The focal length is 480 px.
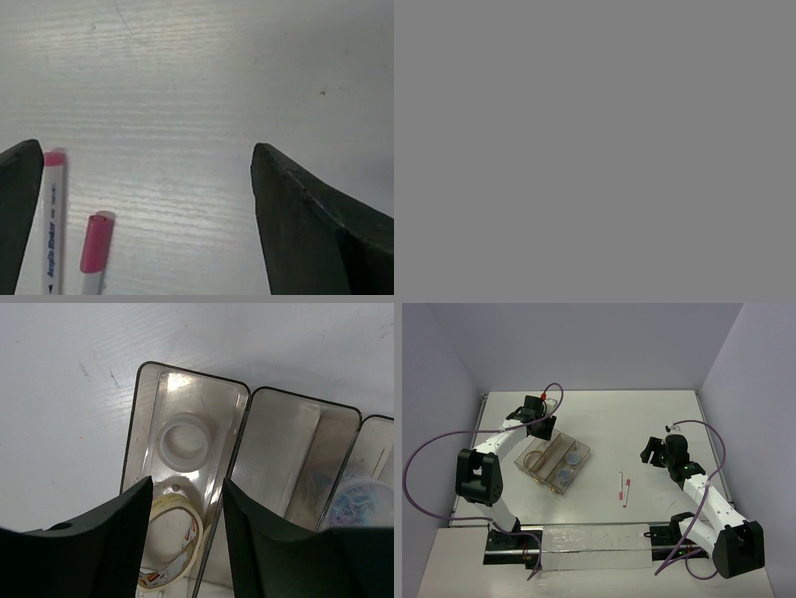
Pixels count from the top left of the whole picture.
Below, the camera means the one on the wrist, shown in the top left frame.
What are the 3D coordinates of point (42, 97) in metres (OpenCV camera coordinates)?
(-0.092, -0.030, 0.279)

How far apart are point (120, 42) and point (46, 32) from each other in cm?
5.0

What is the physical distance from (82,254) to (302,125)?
0.14 metres

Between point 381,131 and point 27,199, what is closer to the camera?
point 27,199

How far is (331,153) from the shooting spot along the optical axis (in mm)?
236

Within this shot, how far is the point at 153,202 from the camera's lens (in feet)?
0.87

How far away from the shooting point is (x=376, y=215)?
0.310 feet

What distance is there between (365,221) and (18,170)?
8.6cm

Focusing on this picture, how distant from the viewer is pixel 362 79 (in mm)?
228

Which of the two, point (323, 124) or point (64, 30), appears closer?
point (323, 124)

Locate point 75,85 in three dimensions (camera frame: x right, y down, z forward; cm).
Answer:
(-7.0, -3.6, 27.2)

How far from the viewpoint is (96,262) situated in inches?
10.87

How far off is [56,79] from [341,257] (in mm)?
231

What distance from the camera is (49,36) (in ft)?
0.90

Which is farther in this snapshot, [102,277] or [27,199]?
[102,277]

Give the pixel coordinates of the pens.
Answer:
[52,254]

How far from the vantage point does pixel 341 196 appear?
4.08 inches

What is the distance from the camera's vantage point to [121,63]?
26.2 cm
